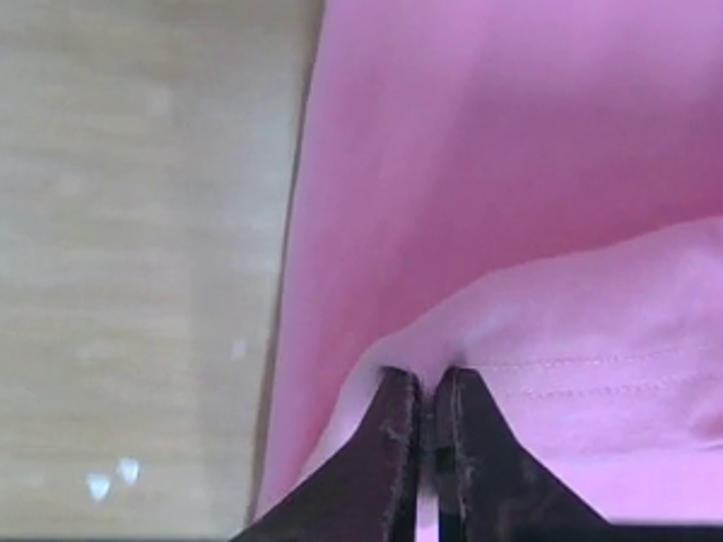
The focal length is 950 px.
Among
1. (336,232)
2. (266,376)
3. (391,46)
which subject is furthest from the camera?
(266,376)

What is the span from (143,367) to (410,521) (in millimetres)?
190

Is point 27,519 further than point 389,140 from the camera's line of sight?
Yes

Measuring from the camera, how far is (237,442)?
27.9cm

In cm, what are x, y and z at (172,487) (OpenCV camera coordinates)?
(-5.5, 6.3, 28.4)

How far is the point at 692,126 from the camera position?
232 mm

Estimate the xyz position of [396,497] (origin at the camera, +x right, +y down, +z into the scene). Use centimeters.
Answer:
(0.3, 2.2, 9.0)

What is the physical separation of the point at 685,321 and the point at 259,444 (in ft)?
0.47

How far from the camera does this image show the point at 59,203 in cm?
23.8

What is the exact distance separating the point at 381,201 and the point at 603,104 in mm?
60

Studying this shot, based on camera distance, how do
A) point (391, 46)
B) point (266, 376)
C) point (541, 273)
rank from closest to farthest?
point (541, 273) → point (391, 46) → point (266, 376)

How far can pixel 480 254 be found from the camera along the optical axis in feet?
0.80

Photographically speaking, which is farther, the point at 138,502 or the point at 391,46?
the point at 138,502

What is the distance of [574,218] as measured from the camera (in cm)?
24.0

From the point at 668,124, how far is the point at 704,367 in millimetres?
80

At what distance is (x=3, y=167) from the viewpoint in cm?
23.2

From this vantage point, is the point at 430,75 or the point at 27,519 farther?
the point at 27,519

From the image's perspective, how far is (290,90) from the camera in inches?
9.01

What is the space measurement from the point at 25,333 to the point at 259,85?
3.59 inches

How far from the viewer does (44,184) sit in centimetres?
23.5

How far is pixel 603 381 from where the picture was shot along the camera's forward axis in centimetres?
17.1

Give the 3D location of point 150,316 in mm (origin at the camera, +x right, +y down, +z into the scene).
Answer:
(-55, 12, 256)

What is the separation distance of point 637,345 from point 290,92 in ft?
0.34
